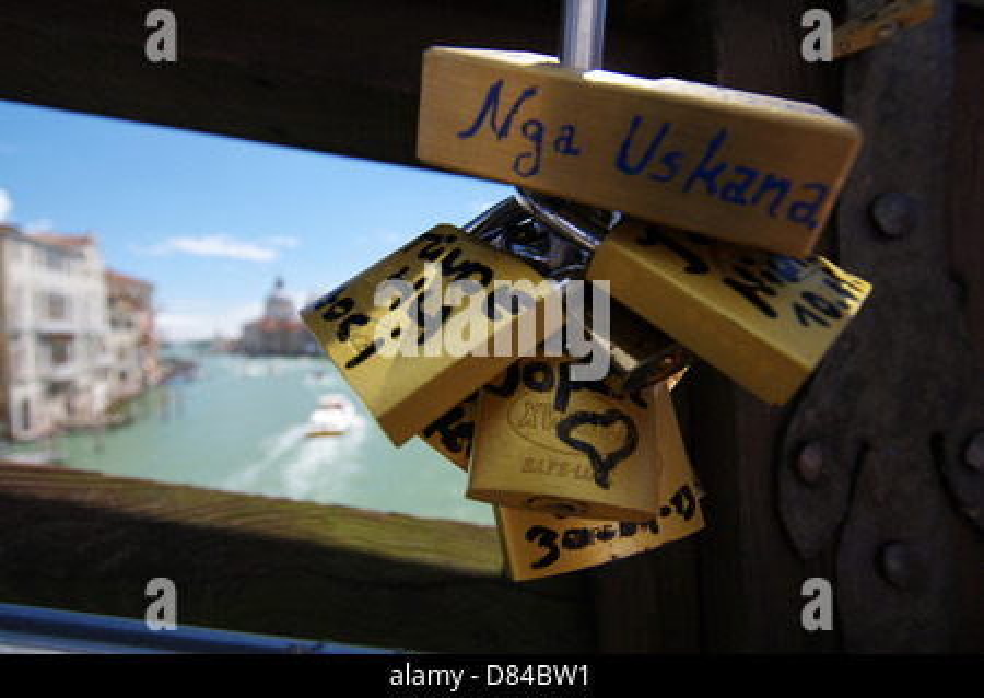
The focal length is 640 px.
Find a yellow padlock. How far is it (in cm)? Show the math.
Location: (637, 143)
Endpoints: (423, 99), (842, 182)
Span in pixels = √((842 − 423)² + (182 − 99)²) = 427 px
Real span ≈ 5.1 cm
Distance = focal length × real span ÷ span in pixels = 640 × 5.1 ÷ 427 = 7.6 cm
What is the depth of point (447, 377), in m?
0.081
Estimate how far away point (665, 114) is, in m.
0.074
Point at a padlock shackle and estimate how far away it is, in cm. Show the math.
Location: (563, 219)
Endpoints: (514, 191), (602, 239)
Span in pixels = √((602 − 514)² + (239 − 191)²) = 100 px
Real span ≈ 1.4 cm
Distance = focal length × real span ÷ span in pixels = 640 × 1.4 ÷ 100 = 9.0 cm
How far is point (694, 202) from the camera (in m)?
0.076
